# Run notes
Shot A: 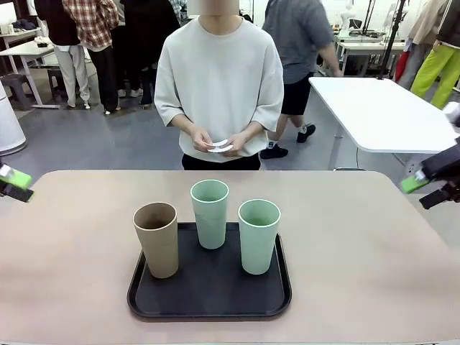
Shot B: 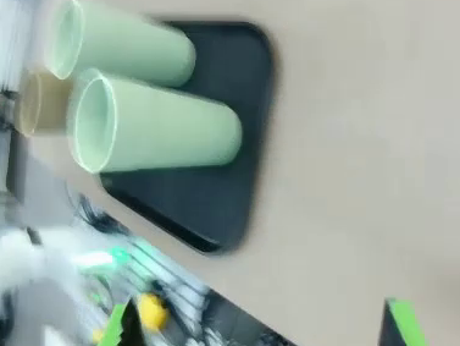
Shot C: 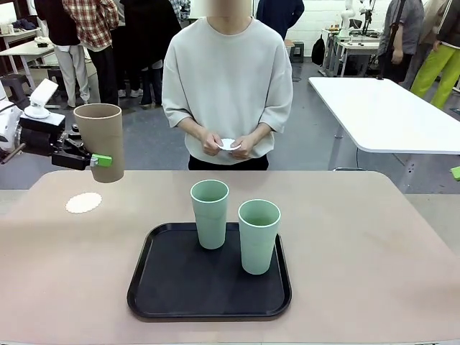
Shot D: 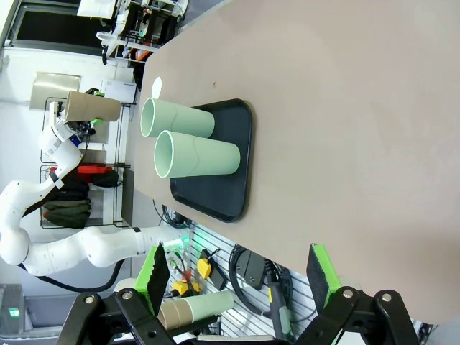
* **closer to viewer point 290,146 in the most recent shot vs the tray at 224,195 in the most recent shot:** point 290,146 in the most recent shot
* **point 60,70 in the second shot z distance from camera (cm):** 46.8
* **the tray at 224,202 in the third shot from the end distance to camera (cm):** 49.3
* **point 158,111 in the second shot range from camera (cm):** 39.5
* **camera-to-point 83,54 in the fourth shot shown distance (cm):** 346.7
